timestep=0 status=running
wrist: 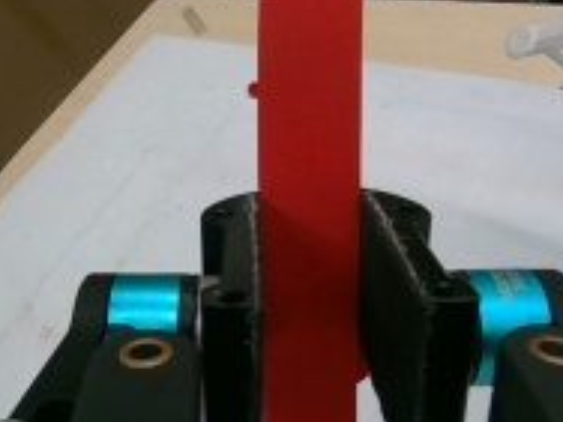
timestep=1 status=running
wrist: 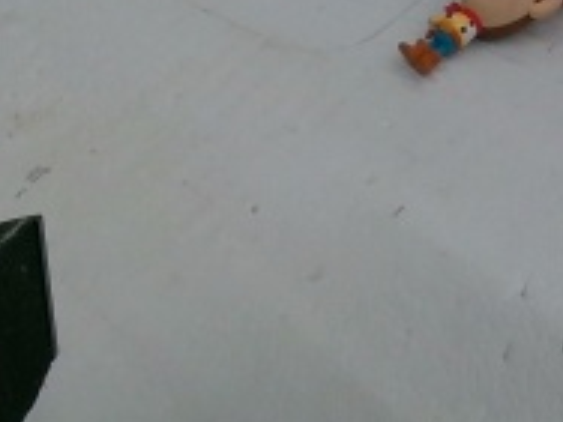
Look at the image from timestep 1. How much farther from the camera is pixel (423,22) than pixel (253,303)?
2.6in
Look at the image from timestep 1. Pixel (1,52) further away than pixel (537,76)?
Yes
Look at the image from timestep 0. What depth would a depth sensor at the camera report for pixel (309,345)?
4.1in
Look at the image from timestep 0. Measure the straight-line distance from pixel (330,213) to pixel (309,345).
0.9in
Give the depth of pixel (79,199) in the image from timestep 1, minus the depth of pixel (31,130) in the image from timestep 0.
-64.8in
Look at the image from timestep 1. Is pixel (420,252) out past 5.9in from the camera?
Yes
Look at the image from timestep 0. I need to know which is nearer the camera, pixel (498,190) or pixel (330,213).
Pixel (330,213)
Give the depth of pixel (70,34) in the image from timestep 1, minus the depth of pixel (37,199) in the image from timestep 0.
-9.8in
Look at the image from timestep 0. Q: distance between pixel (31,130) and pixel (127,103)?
57.1in
